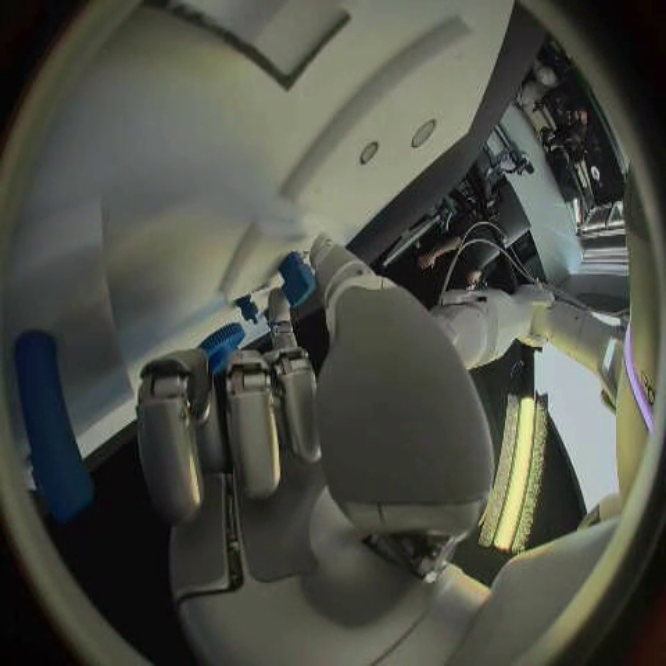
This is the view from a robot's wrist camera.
**Question:** Is the spot at 268,274 farther from the camera than the spot at 310,190? Yes or no?
**Answer:** Yes.

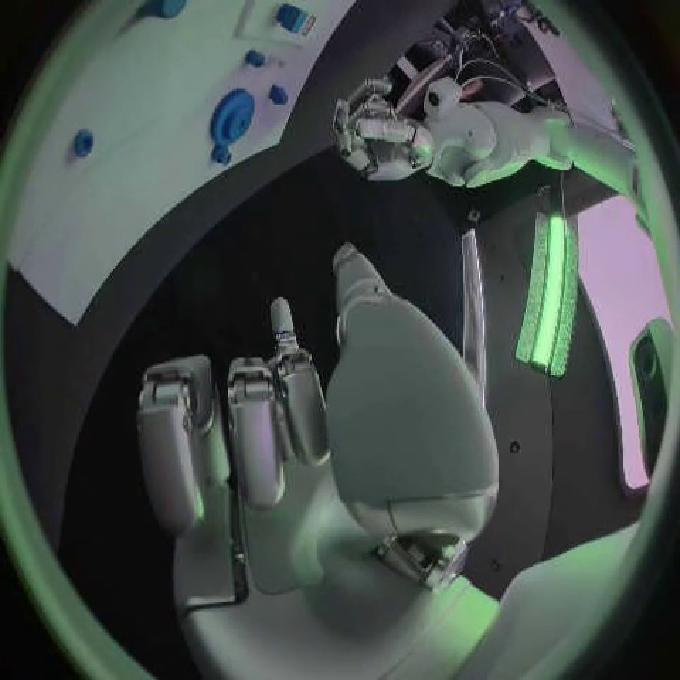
**Question:** Is the spot at 204,155 farther from the camera than the spot at 250,145? Yes or no?
**Answer:** No.

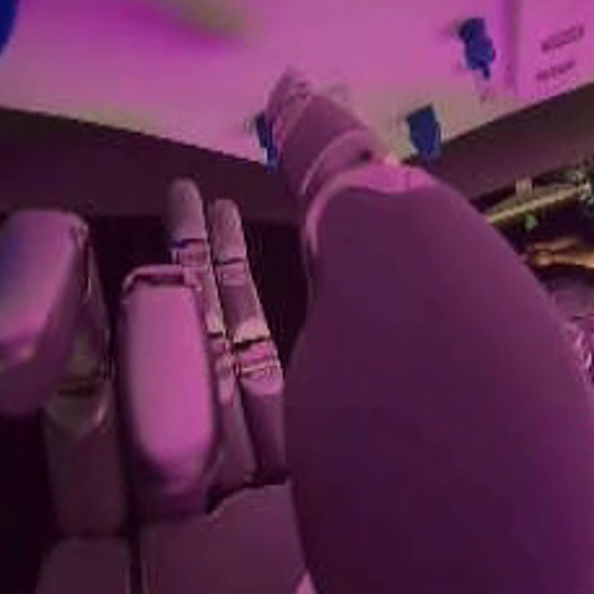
**Question:** Is the spot at 247,107 farther from the camera than the spot at 426,9? Yes or no?
**Answer:** Yes.

